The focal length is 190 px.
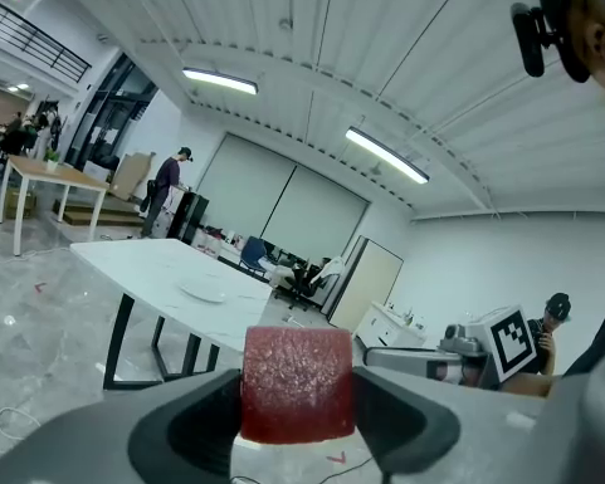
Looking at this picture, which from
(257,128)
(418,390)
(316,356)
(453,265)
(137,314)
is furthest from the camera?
(257,128)

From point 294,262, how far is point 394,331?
249.6 centimetres

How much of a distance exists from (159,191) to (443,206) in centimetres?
516.1

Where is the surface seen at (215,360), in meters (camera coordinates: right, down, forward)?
(-0.547, 0.729, 0.969)

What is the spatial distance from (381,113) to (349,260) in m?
2.774

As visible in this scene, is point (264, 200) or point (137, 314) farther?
point (264, 200)

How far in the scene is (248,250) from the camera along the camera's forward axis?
311.6 cm

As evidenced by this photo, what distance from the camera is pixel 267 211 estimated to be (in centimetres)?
416.3

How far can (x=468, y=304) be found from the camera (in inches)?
74.68

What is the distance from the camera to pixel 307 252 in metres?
4.180

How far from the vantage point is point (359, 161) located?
3.555m

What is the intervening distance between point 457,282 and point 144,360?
353.5 cm

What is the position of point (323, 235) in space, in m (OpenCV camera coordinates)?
(0.472, -0.143, 4.201)

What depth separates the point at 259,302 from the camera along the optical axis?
0.809m

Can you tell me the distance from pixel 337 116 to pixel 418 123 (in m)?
1.128

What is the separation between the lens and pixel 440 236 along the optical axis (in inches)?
119.69

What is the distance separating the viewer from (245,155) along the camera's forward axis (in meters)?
4.150

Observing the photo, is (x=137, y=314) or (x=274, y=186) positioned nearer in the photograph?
(x=137, y=314)

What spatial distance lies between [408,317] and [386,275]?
1085 millimetres

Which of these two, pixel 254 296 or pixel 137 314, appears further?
pixel 137 314

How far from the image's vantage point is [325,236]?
4203 mm

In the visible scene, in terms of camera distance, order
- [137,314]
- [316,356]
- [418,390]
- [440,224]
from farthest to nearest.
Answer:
[440,224] > [137,314] > [316,356] > [418,390]

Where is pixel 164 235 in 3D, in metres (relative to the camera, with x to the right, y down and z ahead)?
(-2.741, -0.209, 3.281)
